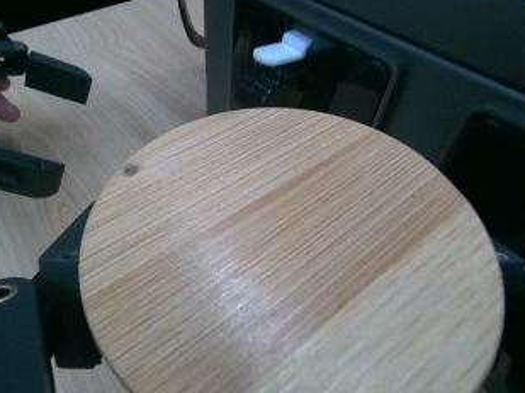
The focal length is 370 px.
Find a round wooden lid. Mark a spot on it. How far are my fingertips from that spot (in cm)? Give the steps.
Where the fingertips would meet: at (258, 210), depth: about 11.2 cm
Round wooden lid: at (289, 257), depth: about 6.9 cm
Ahead = object depth - fingertip depth = 6.9 - 11.2 = -4.3 cm
Right of the fingertips: about 0.3 cm
Down from the fingertips: about 0.6 cm
Straight-line distance = sqrt(ahead^2 + right^2 + down^2) = sqrt((-4.3)^2 + 0.3^2 + 0.6^2) = 4.4 cm
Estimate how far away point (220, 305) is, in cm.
6.3
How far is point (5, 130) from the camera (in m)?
0.30
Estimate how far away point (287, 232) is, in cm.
7.3
